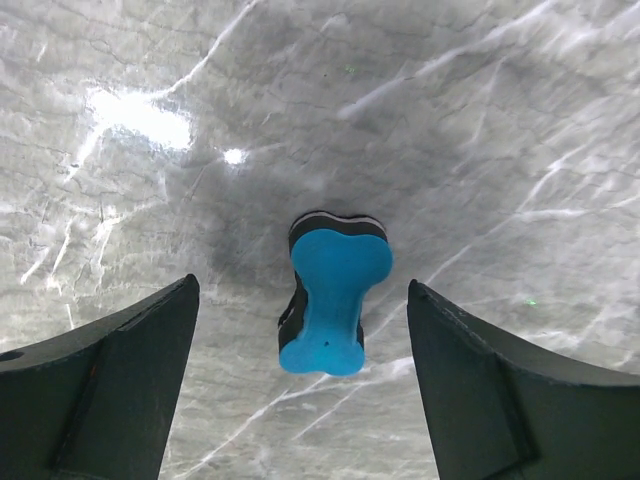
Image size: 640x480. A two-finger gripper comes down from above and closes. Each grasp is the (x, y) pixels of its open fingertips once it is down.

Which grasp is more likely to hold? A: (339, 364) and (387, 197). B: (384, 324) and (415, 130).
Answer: A

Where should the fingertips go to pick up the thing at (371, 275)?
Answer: [[270, 283], [385, 293]]

